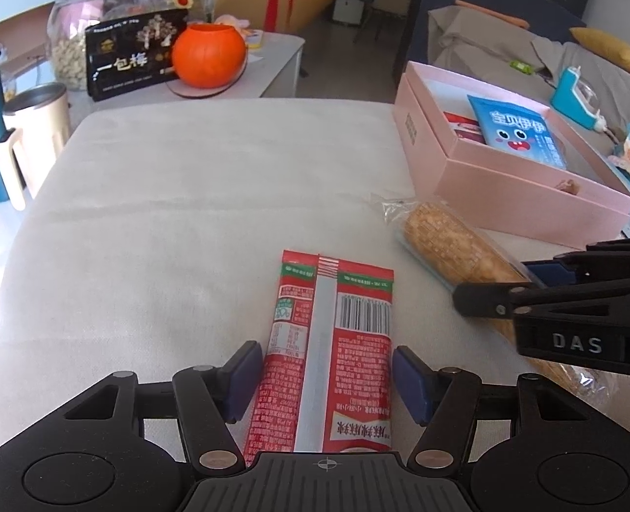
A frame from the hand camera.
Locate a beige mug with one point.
(36, 133)

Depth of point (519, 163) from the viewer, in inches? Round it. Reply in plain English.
Estimated at 9 in.

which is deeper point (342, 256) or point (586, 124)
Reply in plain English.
Probably point (586, 124).

